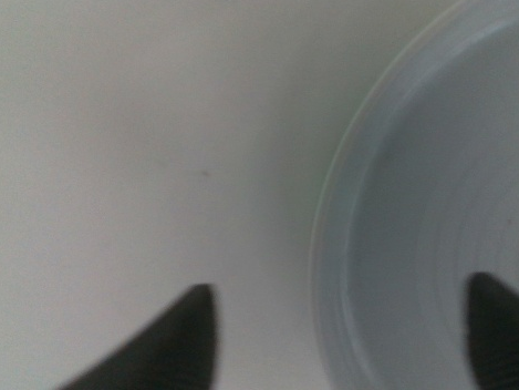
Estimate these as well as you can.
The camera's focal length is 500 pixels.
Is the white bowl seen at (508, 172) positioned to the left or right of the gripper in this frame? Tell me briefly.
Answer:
Easy: right.
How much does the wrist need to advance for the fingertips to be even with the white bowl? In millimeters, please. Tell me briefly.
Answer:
Around 66 mm to go.
